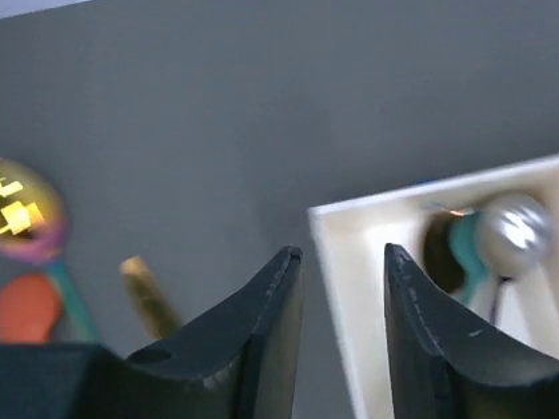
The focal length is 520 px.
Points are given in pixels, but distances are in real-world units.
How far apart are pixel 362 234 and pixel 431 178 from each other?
0.065 metres

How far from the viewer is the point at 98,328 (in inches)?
13.40

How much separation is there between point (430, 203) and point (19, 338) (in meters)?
0.260

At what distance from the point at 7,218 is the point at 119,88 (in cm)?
11.2

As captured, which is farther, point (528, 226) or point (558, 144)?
point (558, 144)

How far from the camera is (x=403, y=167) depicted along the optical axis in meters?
0.352

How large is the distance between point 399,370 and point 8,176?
0.312 meters

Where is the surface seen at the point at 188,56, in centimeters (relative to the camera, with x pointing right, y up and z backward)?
(-6.4, 11.0, -37.9)

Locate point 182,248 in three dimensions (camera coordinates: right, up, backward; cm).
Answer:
(-6.2, -2.5, -34.8)

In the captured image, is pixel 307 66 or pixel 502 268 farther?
pixel 307 66

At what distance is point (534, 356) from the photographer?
0.068 meters

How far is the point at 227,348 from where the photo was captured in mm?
79

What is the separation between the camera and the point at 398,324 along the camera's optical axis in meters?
0.098

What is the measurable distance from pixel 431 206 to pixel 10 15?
12.98 inches

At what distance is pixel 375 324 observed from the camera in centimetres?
32.8

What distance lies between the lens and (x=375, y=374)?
0.321 meters

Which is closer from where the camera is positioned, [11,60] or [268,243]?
[268,243]

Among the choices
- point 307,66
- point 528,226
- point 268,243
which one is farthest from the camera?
point 307,66

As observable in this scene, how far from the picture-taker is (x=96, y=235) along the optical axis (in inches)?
13.93

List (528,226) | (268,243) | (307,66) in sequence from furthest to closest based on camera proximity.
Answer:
(307,66), (268,243), (528,226)

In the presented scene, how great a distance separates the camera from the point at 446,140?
1.162 feet

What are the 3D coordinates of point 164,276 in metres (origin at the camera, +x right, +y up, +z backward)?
(-0.072, -0.043, -0.345)
